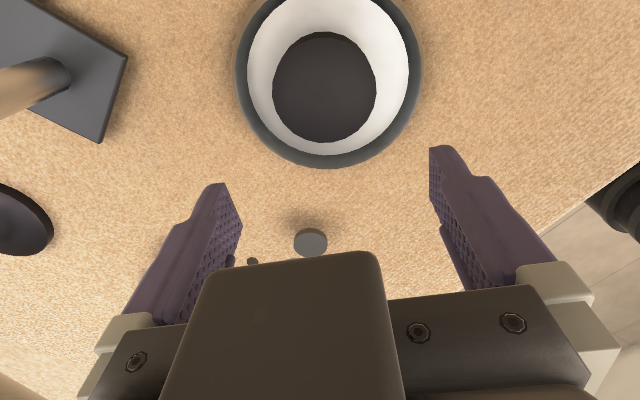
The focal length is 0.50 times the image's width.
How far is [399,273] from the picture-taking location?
0.46 metres

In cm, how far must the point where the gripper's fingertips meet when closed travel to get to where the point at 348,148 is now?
18.9

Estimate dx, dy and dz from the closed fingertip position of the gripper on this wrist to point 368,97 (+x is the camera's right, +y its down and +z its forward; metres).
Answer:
(0.034, -0.076, 0.100)

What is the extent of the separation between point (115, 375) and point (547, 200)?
442 mm

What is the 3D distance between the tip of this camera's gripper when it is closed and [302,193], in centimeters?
22.2

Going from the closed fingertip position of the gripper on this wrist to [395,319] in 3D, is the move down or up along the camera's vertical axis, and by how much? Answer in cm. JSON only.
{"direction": "down", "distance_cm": 3.0}

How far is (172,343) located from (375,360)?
0.05 m

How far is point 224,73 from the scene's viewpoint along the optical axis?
0.30m

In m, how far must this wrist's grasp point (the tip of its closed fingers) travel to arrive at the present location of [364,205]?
0.24

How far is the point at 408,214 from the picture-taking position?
0.40 meters

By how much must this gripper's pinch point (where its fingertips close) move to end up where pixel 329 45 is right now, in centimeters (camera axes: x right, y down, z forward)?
(0.3, -10.8, 8.0)

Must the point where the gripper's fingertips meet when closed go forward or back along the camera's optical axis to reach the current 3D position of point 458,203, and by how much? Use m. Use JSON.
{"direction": "back", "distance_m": 0.048}

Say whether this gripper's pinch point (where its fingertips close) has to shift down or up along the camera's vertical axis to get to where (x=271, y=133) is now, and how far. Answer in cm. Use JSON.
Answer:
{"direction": "up", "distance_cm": 6.2}

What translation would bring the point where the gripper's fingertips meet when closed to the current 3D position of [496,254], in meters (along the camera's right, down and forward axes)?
(0.044, 0.020, -0.069)

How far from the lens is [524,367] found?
56 millimetres

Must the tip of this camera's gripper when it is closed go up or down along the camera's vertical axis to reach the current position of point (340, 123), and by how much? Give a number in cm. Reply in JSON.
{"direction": "up", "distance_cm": 5.7}

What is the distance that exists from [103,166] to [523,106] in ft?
1.45

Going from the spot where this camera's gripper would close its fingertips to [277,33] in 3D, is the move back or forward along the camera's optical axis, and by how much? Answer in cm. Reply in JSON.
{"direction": "forward", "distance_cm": 12.0}

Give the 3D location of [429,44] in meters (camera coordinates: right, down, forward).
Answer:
(0.096, -0.137, 0.287)

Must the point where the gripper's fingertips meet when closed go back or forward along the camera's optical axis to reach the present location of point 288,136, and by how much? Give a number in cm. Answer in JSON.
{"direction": "forward", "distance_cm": 17.4}
